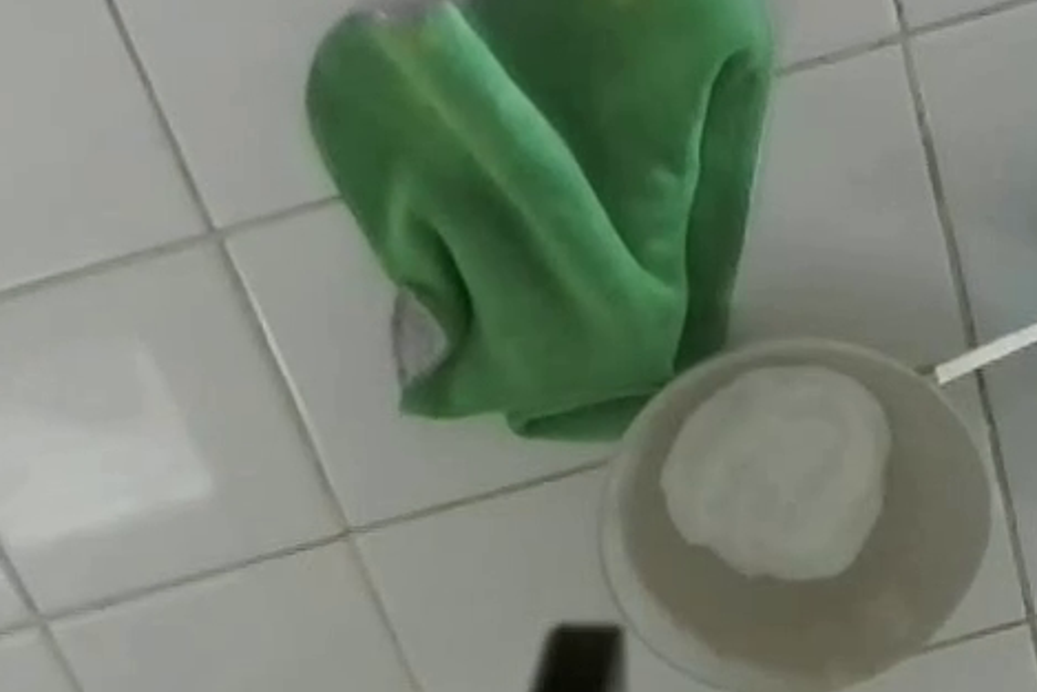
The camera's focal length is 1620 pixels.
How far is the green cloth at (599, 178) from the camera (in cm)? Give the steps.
Real size ≈ 12.6 cm
Edge pixels: (373, 252), (760, 126)
Size in the image = √((760 − 373)² + (252 − 126)²) = 407 px
Distance = focal length × real size ÷ size in the image = 1620 × 12.6 ÷ 407 = 50.2 cm
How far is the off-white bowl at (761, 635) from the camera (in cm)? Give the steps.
Real size ≈ 13.0 cm
Edge pixels: (602, 518), (991, 518)
Size in the image = 991 − 602 = 389 px
Distance = focal length × real size ÷ size in the image = 1620 × 13.0 ÷ 389 = 54.1 cm
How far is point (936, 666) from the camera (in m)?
0.609
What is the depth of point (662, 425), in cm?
51.2
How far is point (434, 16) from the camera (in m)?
0.455
